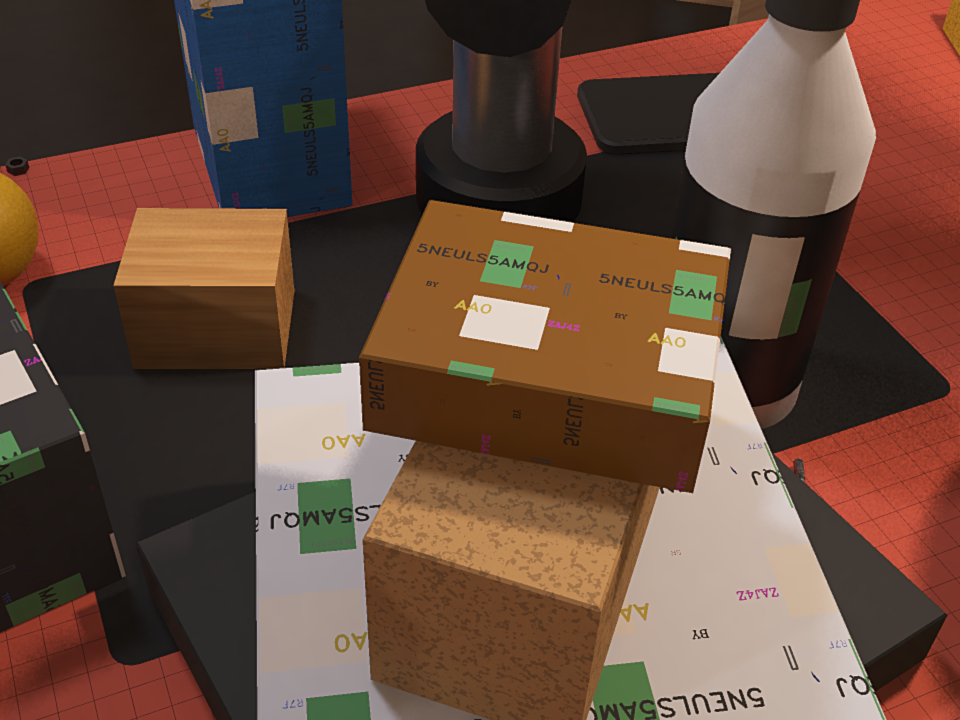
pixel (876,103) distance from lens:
688mm.
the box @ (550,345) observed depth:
303mm.
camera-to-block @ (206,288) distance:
479mm.
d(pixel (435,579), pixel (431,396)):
46mm.
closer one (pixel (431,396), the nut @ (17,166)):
Pixel (431,396).
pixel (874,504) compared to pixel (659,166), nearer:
Pixel (874,504).
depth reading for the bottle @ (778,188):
408mm.
